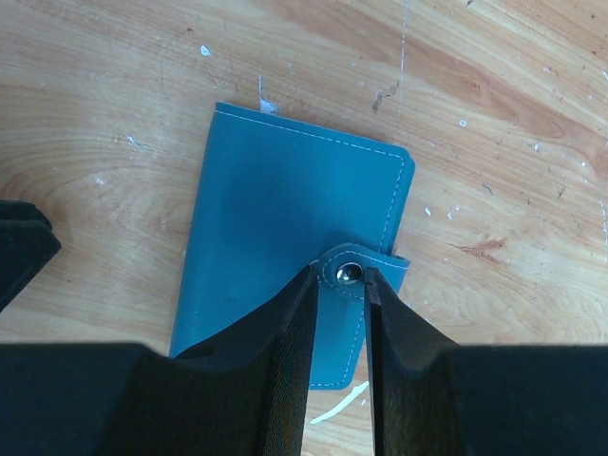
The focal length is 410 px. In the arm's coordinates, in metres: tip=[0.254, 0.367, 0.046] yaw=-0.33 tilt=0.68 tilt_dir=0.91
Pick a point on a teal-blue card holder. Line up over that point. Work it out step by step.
Teal-blue card holder: pixel (283, 229)
Spot straight below the gripper: (338, 273)
Error right in the picture ~ -0.020 m
Error up in the picture ~ 0.018 m
Picture right, in the arm's axes = (cos(yaw), sin(yaw)) = (cos(-0.33), sin(-0.33)) = (0.946, -0.324)
Picture up, in the arm's axes = (-sin(yaw), cos(yaw)) = (0.324, 0.946)
Move = error right * picture right + error up * picture up = -0.020 * (0.946, -0.324) + 0.018 * (0.324, 0.946) = (-0.013, 0.024) m
Target = tip + move = (0.254, 0.367) + (-0.013, 0.024) = (0.241, 0.391) m
Distance to move = sqrt((-0.013)**2 + 0.024**2) = 0.027 m
Lined up already (within 0.02 m)? 0.027 >= 0.02, so no
